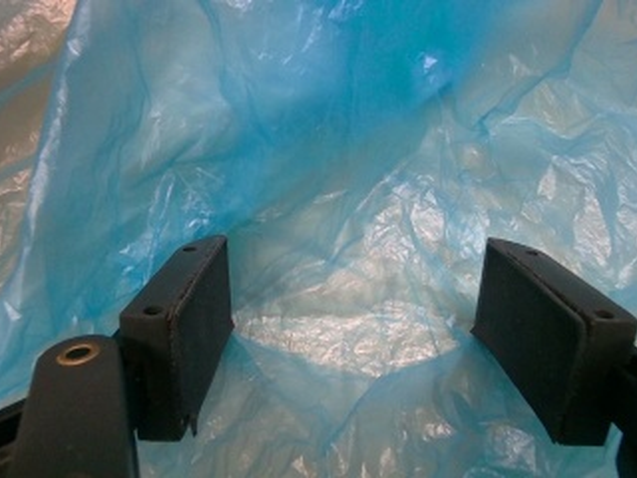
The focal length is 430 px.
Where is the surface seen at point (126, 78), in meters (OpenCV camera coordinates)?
(-0.064, -0.054, 0.144)

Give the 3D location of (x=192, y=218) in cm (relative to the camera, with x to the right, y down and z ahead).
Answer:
(-4.1, -0.7, 14.1)

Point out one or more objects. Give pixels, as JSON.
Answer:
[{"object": "blue film", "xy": [325, 150]}]

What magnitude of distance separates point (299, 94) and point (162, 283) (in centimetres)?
9.6

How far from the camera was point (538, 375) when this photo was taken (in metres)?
0.081

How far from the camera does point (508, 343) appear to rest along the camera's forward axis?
3.60 inches

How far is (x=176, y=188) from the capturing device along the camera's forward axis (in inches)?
5.76

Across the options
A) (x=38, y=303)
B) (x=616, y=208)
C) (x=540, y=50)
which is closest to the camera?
(x=38, y=303)

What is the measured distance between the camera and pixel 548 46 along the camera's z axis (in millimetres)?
167

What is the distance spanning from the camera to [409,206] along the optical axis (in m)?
0.143

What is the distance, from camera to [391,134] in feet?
0.518

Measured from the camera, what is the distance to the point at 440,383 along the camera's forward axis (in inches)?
4.14

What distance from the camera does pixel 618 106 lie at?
0.162 m

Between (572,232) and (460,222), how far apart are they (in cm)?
3.4

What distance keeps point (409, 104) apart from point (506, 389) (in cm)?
10.4

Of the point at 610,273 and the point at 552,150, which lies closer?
the point at 610,273

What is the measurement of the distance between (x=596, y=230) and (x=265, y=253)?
0.339 feet
